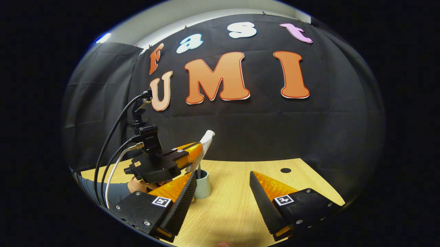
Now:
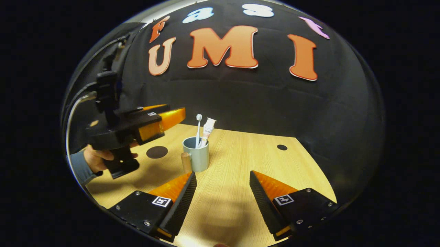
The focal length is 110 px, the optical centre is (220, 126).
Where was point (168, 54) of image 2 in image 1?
[167, 89]
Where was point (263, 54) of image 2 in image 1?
[253, 81]
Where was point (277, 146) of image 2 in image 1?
[281, 170]
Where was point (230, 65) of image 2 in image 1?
[224, 99]
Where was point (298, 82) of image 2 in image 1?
[291, 103]
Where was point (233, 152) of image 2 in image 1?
[236, 182]
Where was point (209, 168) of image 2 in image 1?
[211, 196]
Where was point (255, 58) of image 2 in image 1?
[246, 87]
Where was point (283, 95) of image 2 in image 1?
[279, 120]
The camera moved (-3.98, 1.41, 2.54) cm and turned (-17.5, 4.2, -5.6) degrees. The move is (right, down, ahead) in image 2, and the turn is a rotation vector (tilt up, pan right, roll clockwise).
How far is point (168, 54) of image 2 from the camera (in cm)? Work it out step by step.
Same point in image 1: (167, 89)
Lens distortion: too large to triangulate
Depth by eye ~ 49.0 cm
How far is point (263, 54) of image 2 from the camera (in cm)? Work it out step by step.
Same point in image 1: (253, 81)
Lens distortion: too large to triangulate
Depth by eye ~ 37.3 cm
